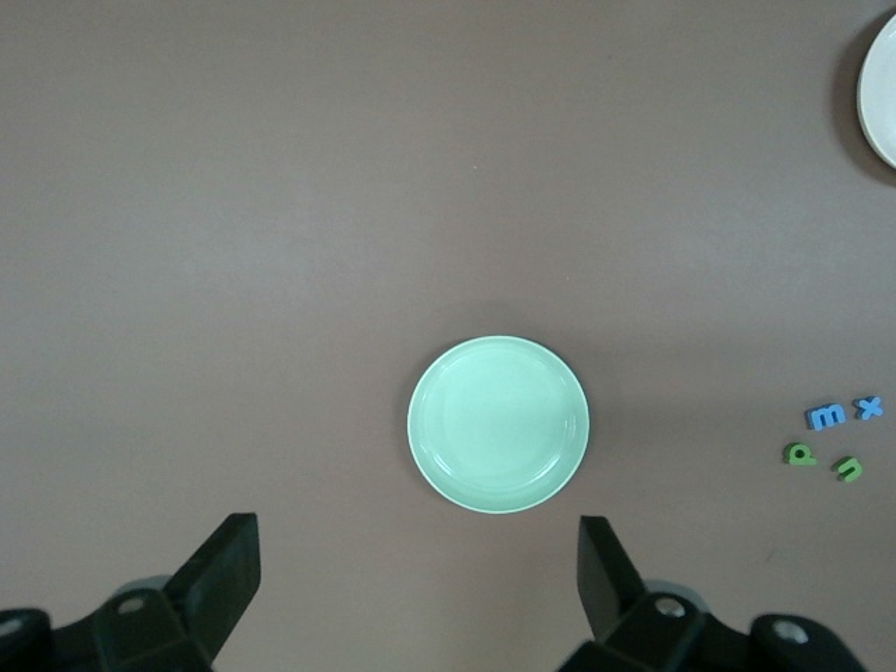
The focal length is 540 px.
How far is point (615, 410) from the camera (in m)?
0.62
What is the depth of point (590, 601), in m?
0.13
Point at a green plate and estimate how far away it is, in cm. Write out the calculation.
Location: (500, 422)
Edge pixels: (408, 424), (590, 424)
Size in the image = 590 - 408 = 182 px
Real size ≈ 20.1 cm
Distance = focal length × real size / size in the image = 540 × 20.1 / 182 = 59.6 cm
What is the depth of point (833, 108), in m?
0.59
